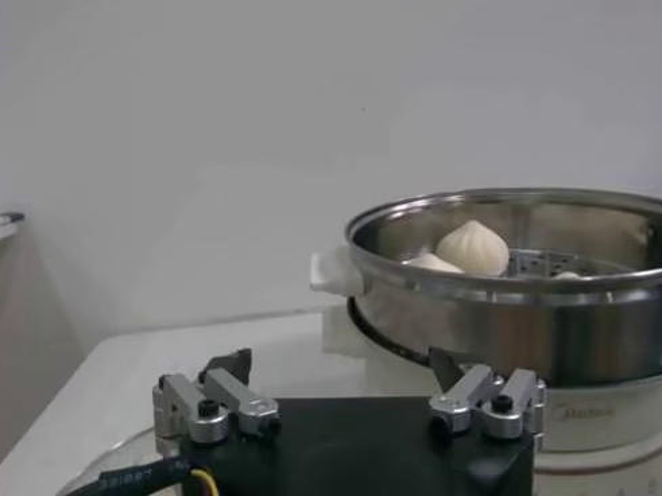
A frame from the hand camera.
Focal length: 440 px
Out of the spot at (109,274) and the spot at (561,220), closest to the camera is the spot at (561,220).
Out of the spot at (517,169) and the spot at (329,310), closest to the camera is the spot at (329,310).
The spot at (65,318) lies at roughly 29 inches from the camera.
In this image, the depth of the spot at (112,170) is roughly 26 inches.
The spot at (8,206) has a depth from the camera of 26 inches.
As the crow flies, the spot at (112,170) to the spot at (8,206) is 7 inches.
